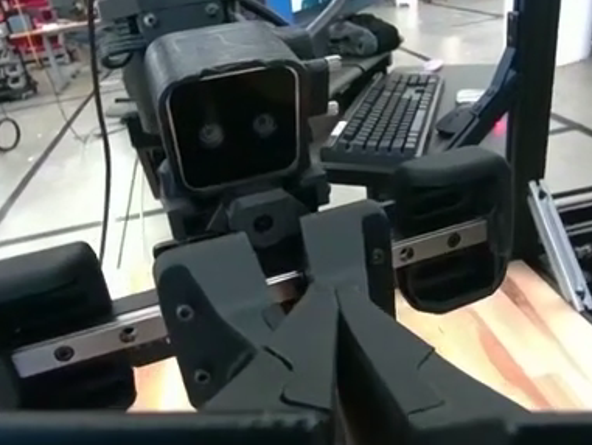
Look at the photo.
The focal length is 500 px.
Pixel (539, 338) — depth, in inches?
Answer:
From the lens, pixel (539, 338) is about 20.4 inches away.
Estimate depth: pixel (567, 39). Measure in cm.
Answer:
From where the picture was taken, pixel (567, 39) is about 406.4 centimetres away.
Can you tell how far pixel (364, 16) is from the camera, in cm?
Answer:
Pixel (364, 16) sits 110.6 centimetres from the camera.
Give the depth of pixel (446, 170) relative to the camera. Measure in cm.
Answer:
From where the picture was taken, pixel (446, 170) is about 17.6 centimetres away.
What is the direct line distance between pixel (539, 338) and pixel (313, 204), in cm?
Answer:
The Euclidean distance from pixel (539, 338) to pixel (313, 204) measures 43.2 centimetres.
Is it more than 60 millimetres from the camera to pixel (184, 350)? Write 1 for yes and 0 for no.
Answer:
1
